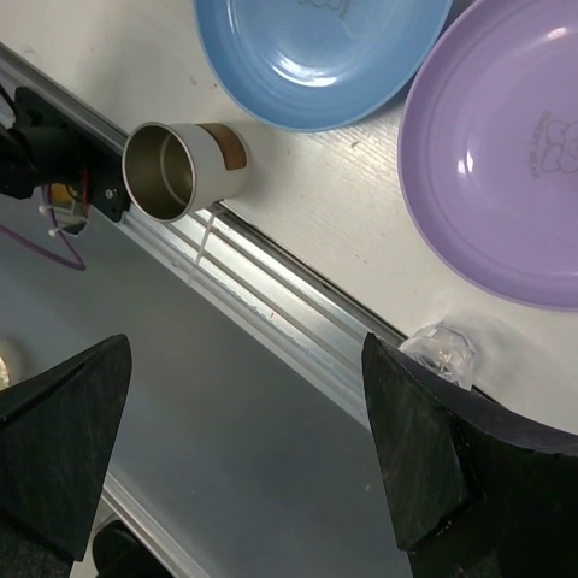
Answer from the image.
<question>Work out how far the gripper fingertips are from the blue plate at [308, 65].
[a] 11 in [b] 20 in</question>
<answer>a</answer>
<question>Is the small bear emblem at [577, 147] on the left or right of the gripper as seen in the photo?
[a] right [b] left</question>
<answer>a</answer>
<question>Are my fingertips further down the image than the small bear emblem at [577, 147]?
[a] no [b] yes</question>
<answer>b</answer>
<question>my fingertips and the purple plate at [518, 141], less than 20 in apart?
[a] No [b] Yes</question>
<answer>b</answer>
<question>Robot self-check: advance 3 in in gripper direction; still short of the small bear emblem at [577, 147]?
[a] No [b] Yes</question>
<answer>b</answer>
